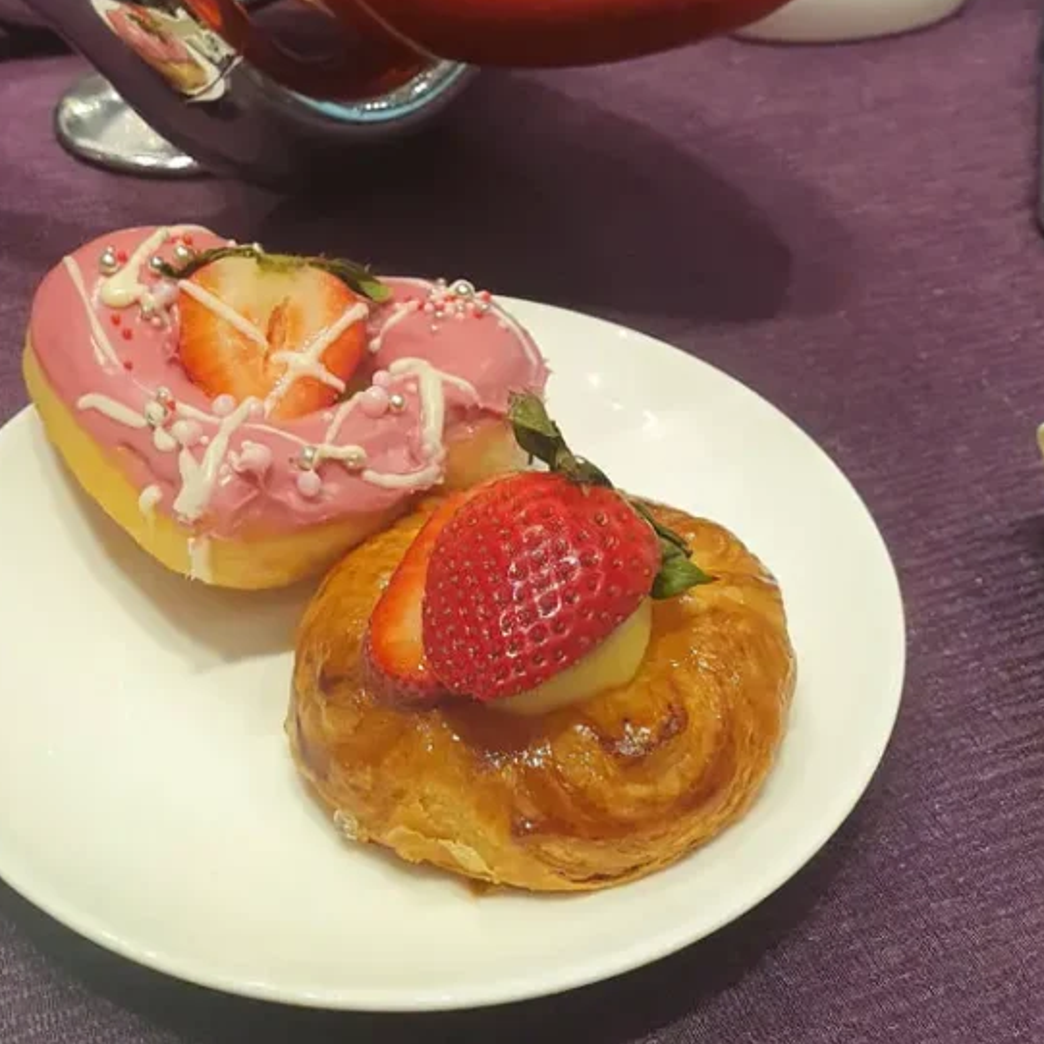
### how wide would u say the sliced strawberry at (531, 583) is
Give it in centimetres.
3.2 cm

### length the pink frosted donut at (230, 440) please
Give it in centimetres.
9.1 cm

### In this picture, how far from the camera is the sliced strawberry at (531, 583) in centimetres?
40.2 cm

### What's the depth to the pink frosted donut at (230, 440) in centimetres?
45.1 cm

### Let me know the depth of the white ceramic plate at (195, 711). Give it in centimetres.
44.3 cm

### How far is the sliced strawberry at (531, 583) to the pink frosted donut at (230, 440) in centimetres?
7.4 cm

